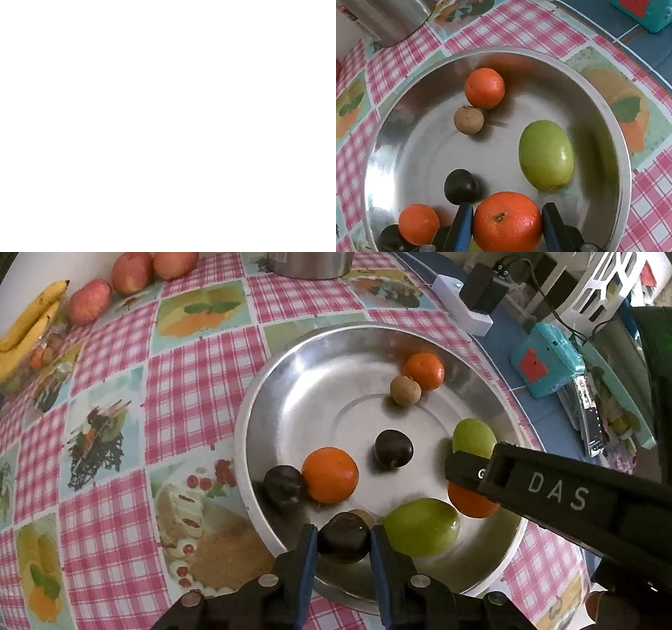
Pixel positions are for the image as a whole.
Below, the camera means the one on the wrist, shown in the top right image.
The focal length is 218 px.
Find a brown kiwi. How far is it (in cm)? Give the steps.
Position in the image: (469, 120)
Opposite edges: (463, 133), (473, 108)
Size in the image = sqrt((473 - 463)**2 + (133 - 108)**2) = 27 px
Actual size ~ 2.3 cm
Distance = focal length * actual size / size in the image = 218 * 2.3 / 27 = 18.6 cm
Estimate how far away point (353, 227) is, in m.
0.220
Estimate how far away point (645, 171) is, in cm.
14.5
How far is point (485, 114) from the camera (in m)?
0.200
